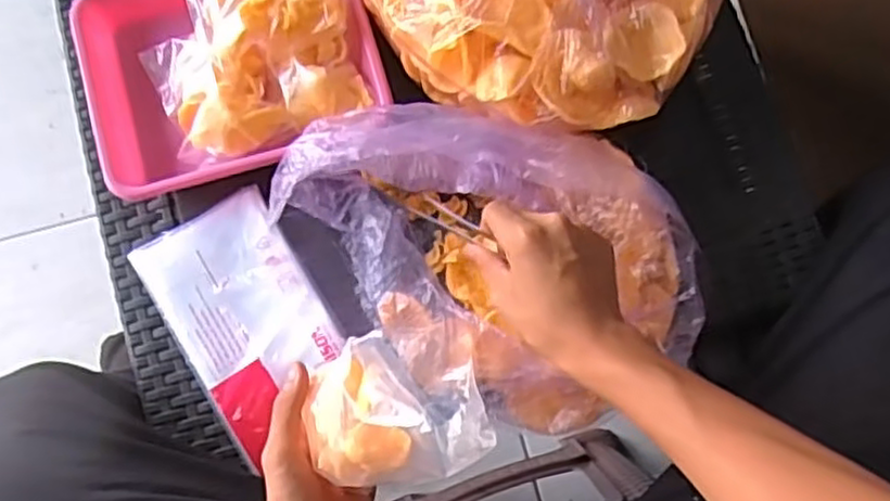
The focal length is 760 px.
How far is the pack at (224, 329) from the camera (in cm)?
57.1
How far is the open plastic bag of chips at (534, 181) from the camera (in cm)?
55.2
